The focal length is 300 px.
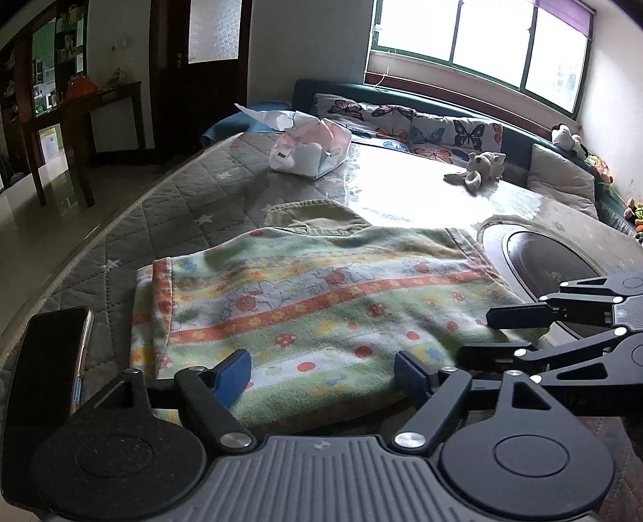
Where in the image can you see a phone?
(52,361)

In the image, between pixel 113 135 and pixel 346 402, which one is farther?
pixel 113 135

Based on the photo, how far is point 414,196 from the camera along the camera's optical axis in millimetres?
407

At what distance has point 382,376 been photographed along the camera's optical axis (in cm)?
16.4

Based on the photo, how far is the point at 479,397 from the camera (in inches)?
3.34

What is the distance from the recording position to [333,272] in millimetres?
223

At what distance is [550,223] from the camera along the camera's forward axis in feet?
1.421

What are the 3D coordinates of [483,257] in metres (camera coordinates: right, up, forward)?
(0.162, 0.025, 0.270)

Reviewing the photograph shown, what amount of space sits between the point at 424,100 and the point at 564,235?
61.60 inches

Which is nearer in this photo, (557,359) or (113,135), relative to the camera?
(557,359)

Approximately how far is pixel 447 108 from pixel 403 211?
5.448ft

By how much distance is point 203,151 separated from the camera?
487 millimetres

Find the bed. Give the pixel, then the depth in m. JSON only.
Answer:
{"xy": [169, 209], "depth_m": 0.323}

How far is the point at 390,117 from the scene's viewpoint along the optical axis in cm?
152.4

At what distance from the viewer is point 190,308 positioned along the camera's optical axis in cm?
19.6

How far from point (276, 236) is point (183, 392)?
189mm

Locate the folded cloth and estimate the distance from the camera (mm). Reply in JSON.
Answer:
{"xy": [322, 305], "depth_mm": 203}

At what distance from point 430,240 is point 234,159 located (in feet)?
1.161

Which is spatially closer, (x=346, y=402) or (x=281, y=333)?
(x=346, y=402)

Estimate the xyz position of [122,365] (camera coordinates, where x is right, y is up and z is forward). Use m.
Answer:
(-0.141, -0.059, 0.169)
